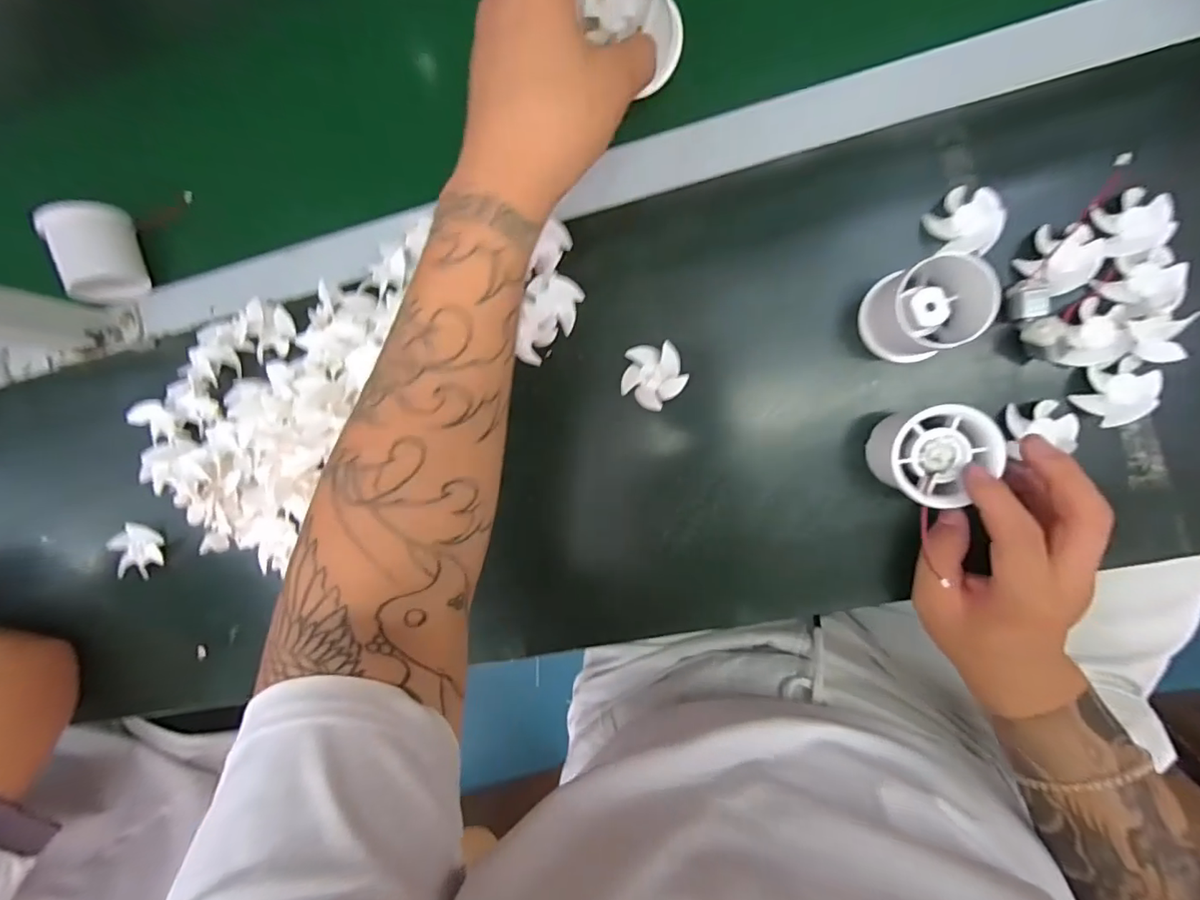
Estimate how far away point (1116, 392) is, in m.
0.30
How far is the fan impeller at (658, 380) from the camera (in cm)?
35.1
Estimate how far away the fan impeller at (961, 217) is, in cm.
32.0
